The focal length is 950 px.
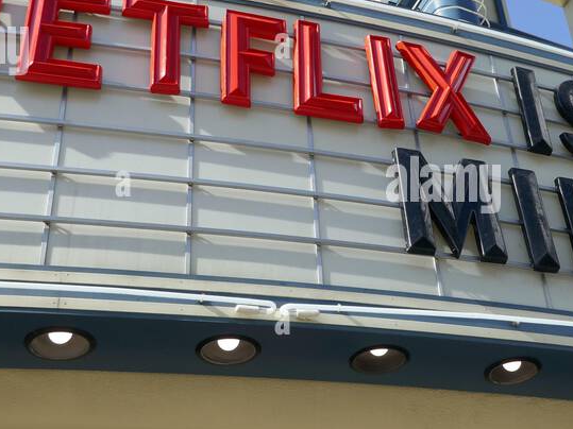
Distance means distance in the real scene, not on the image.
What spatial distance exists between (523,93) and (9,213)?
4171 mm

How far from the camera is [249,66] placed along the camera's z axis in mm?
7071

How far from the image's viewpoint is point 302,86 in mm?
7056

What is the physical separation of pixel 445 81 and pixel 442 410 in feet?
8.56

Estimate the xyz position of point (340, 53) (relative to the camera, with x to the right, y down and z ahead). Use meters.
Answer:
(0.43, -1.26, 7.54)

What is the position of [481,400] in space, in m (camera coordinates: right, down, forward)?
(1.40, 1.35, 6.75)

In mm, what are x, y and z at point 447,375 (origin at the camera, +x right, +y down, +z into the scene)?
(1080, 1089, 6344)

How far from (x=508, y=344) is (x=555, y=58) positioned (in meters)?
3.33

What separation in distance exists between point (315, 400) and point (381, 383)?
0.46m

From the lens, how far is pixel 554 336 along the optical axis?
20.4 feet

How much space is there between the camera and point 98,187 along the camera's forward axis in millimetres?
6296

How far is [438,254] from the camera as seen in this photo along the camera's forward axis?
6544mm

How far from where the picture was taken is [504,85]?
7970 millimetres

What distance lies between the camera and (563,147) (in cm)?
763

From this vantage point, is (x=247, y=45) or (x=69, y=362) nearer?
(x=69, y=362)

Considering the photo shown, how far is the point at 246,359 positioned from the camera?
6120mm

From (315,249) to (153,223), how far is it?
40.9 inches

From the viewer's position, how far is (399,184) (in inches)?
267

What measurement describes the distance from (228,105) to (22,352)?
216 cm
